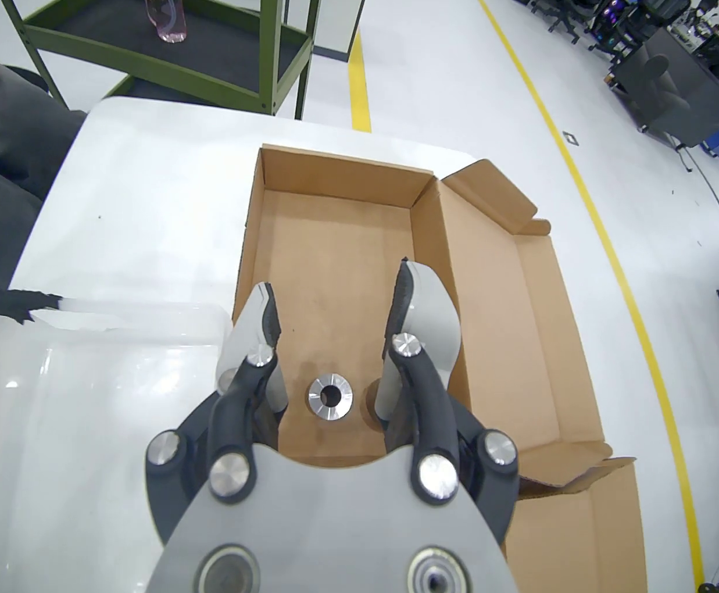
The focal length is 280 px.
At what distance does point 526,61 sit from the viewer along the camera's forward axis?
2138 millimetres

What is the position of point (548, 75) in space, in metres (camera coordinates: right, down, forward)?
(1.585, -1.834, 2.157)

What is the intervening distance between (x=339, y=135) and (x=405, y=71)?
1.661 m

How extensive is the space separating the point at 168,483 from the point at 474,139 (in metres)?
1.850

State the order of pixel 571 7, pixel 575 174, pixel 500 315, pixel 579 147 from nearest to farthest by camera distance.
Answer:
pixel 500 315 → pixel 575 174 → pixel 579 147 → pixel 571 7

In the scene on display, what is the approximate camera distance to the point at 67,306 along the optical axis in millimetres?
175

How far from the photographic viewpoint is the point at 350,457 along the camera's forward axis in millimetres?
273

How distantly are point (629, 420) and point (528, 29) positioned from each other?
3429 mm

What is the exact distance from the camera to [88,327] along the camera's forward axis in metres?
0.213

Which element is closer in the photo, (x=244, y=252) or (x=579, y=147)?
(x=244, y=252)

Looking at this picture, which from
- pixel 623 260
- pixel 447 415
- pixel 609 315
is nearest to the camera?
pixel 447 415

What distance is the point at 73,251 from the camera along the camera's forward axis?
272 millimetres

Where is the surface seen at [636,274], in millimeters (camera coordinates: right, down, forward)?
(1572, -123, 1534)

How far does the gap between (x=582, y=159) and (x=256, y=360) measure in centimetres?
247.1

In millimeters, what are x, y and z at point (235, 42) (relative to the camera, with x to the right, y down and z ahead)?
(-351, -716, 701)

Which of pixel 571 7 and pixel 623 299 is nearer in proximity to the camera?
pixel 623 299

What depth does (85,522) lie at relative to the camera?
207 mm

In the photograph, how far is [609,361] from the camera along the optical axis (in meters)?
1.243

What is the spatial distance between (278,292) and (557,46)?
392.8 centimetres

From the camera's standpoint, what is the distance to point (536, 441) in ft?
1.040

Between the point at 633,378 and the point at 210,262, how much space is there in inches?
69.87

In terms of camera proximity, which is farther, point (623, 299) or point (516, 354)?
point (623, 299)

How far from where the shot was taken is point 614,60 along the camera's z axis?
8.923 ft
